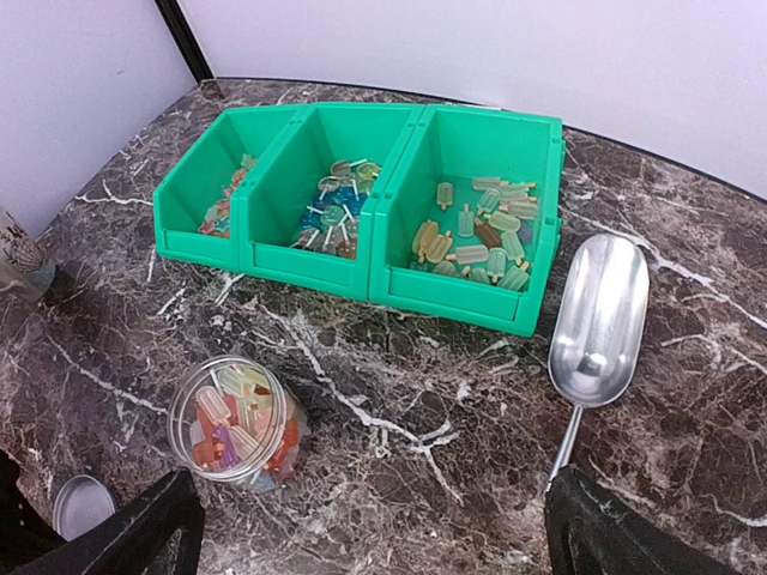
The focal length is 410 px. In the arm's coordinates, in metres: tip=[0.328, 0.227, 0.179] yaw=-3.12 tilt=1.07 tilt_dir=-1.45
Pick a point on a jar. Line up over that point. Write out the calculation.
Jar: at (237, 428)
Spot straight below the gripper: (425, 522)
Offset right in the picture ~ -0.110 m
Offset up in the picture ~ 0.054 m
Picture right, in the arm's axes = (cos(yaw), sin(yaw)) = (cos(-3.12), sin(-3.12)) = (-1.000, -0.022)
Picture up, in the arm's axes = (-sin(yaw), cos(yaw)) = (0.022, -1.000)
Move = offset right * picture right + offset up * picture up = -0.110 * (-1.000, -0.022) + 0.054 * (0.022, -1.000) = (0.111, -0.052) m
New position = tip + move = (0.328, 0.227) + (0.111, -0.052) = (0.439, 0.175) m
Distance to move = sqrt(0.111**2 + (-0.052)**2) = 0.123 m
Lined up before moving (within 0.02 m)? 0.123 >= 0.02, so no
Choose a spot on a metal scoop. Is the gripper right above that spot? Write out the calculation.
Metal scoop: at (601, 322)
Spot straight below the gripper: (425, 522)
Offset right in the picture ~ 0.122 m
Offset up in the picture ~ 0.102 m
Picture right, in the arm's axes = (cos(yaw), sin(yaw)) = (cos(-3.12), sin(-3.12)) = (-1.000, -0.022)
Picture up, in the arm's axes = (-sin(yaw), cos(yaw)) = (0.022, -1.000)
Move = offset right * picture right + offset up * picture up = 0.122 * (-1.000, -0.022) + 0.102 * (0.022, -1.000) = (-0.120, -0.105) m
New position = tip + move = (0.328, 0.227) + (-0.120, -0.105) = (0.208, 0.122) m
Distance to move = sqrt((-0.120)**2 + (-0.105)**2) = 0.159 m
Lined up (within 0.02 m)? 0.159 >= 0.02, so no
